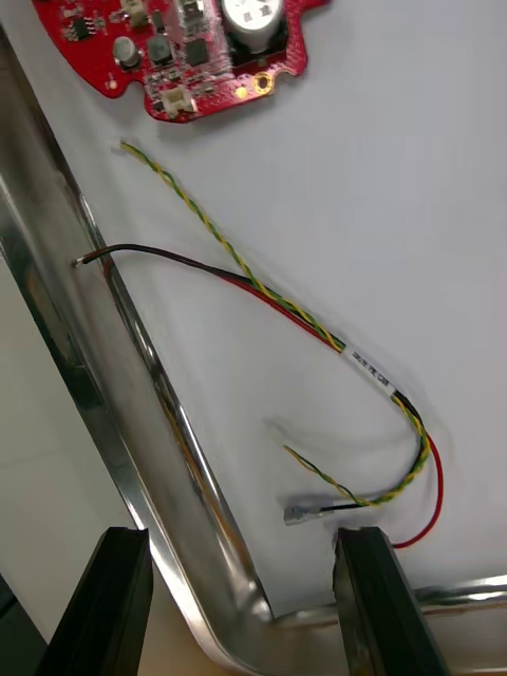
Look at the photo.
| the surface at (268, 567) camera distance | 7.7 in |
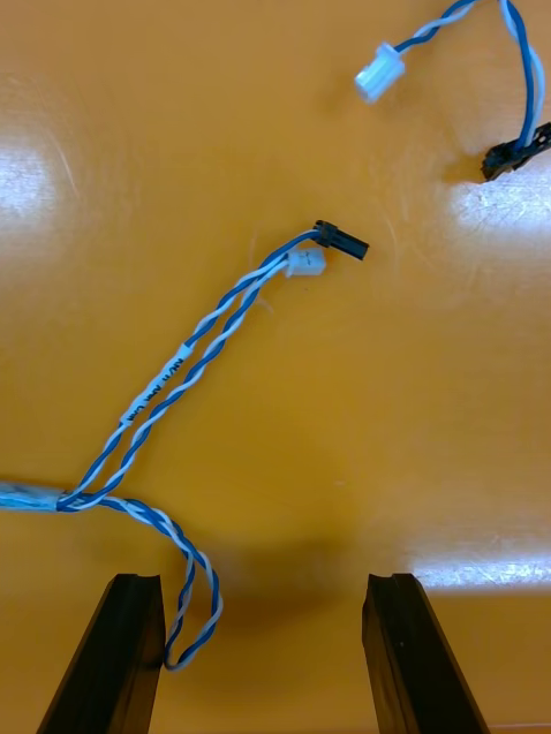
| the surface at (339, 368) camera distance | 4.2 in |
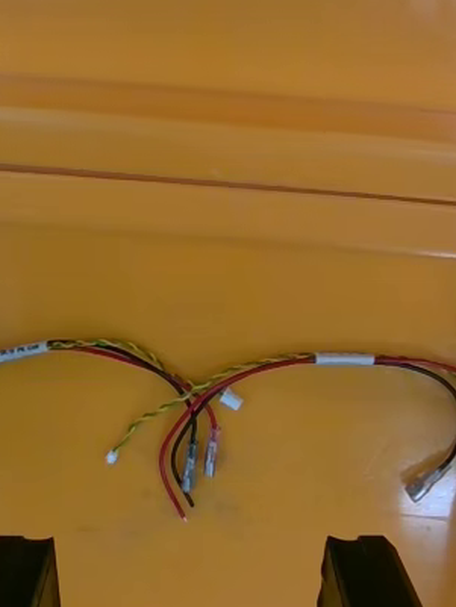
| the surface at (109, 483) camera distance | 10.6 in |
